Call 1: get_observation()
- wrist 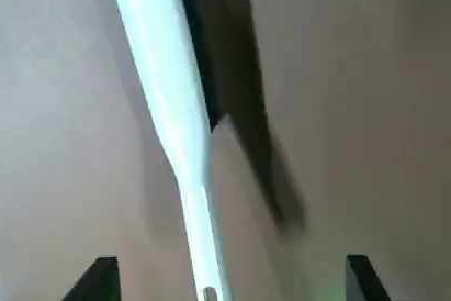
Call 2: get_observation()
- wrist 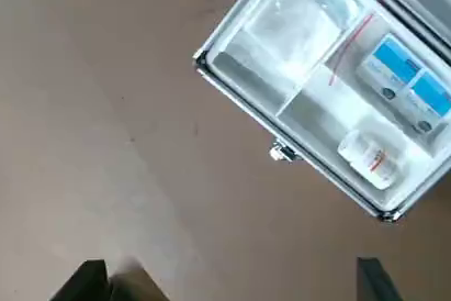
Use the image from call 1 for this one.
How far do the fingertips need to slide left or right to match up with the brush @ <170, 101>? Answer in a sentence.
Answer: Taken left-right from the claw, the brush @ <170, 101> is located 48 millimeters to the left.
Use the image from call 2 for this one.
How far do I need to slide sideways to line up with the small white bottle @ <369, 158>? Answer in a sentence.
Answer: To line the gripper up with the small white bottle @ <369, 158>, it needs to move 114 millimeters to the right.
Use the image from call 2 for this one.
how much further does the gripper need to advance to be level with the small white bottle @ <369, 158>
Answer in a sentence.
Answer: The gripper's remaining advance to be level with the small white bottle @ <369, 158> is 257 millimeters.
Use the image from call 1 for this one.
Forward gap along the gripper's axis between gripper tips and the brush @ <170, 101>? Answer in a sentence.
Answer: In the gripper's forward direction, the gap from the tips to the brush @ <170, 101> measures 121 millimeters.
